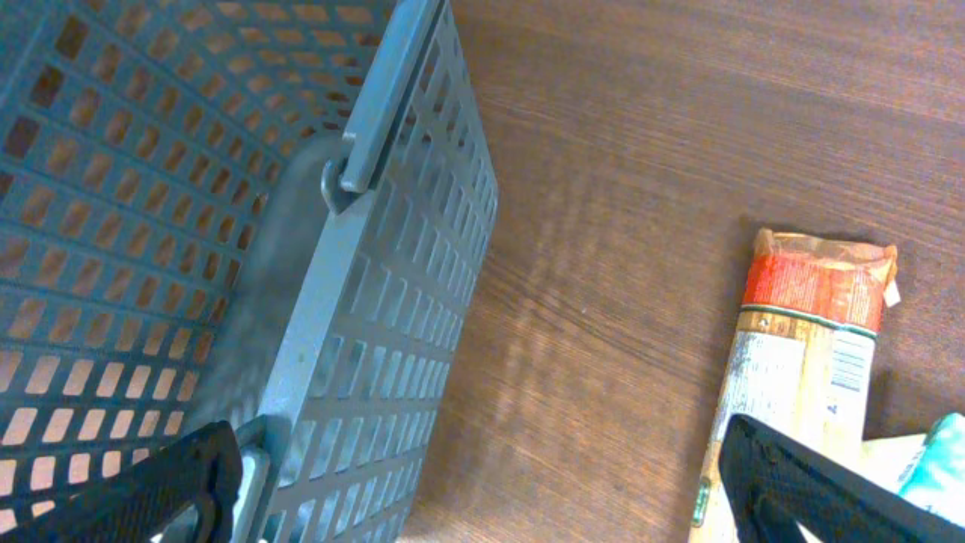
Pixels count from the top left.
Would lifting the barcode straight up in the picture leave it on the left side of the image?
no

To reach the barcode from the image centre, should the gripper move away from or towards the image's left edge?
away from

